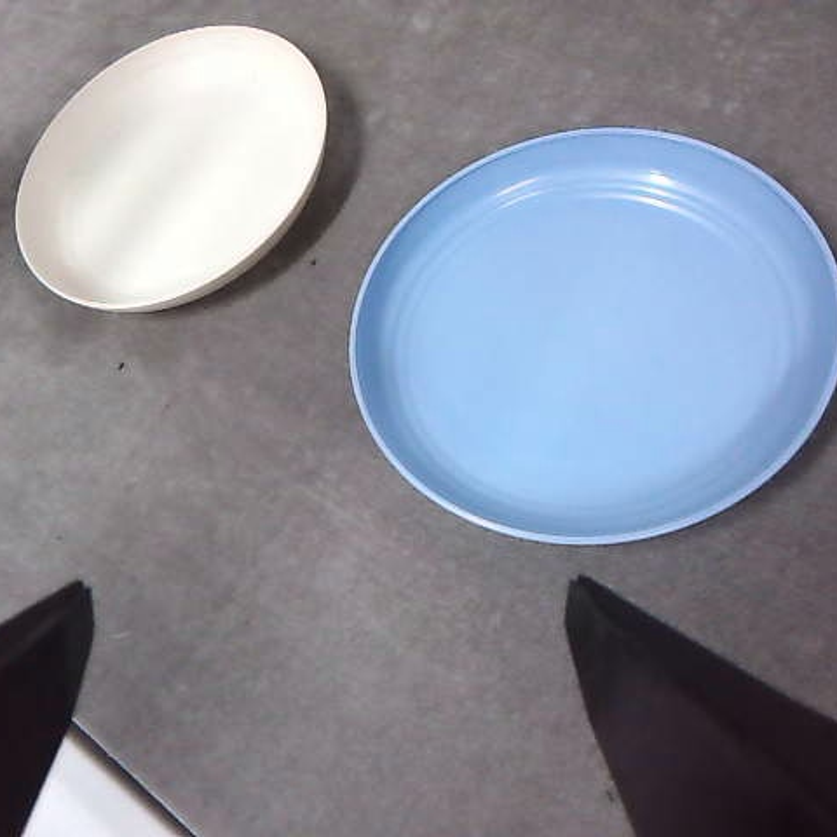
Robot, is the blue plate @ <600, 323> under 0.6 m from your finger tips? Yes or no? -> yes
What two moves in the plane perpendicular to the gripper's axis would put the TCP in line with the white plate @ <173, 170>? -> 0.095 m left; 0.038 m up
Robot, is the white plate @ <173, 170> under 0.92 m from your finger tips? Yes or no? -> yes
